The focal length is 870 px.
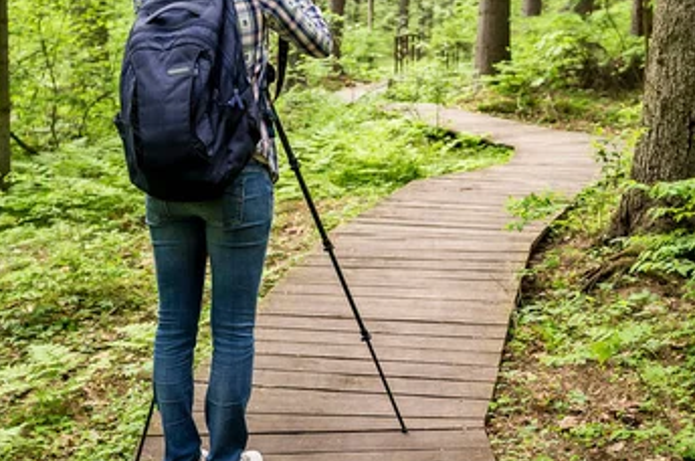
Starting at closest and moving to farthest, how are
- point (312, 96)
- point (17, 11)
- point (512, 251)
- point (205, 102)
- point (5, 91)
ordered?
point (205, 102) < point (512, 251) < point (5, 91) < point (17, 11) < point (312, 96)

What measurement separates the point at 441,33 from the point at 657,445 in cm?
2186

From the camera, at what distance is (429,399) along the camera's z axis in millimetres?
4279

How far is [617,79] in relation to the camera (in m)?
14.3

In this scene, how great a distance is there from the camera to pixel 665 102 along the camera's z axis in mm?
5280

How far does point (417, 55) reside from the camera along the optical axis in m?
26.6

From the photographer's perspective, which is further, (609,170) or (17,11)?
(17,11)

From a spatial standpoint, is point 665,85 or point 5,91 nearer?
point 665,85

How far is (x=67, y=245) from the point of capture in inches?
288

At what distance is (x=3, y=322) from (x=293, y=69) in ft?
31.9

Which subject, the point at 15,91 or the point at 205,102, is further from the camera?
the point at 15,91

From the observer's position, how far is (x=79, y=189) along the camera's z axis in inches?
332

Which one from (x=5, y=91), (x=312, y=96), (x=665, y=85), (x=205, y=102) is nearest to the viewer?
(x=205, y=102)

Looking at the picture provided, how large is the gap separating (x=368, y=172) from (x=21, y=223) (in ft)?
11.6

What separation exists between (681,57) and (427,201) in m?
3.37

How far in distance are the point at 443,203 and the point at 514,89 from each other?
7295mm

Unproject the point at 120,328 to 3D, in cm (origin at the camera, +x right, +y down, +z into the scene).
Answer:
(-144, 62, 583)

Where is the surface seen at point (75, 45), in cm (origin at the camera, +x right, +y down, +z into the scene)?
(-312, -215, 1029)

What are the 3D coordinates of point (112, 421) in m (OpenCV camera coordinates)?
(-1.15, 0.94, 4.56)

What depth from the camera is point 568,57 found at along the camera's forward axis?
14.3 meters

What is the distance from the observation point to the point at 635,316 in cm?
503

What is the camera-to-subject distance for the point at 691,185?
14.4 feet

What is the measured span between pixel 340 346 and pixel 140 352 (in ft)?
4.28
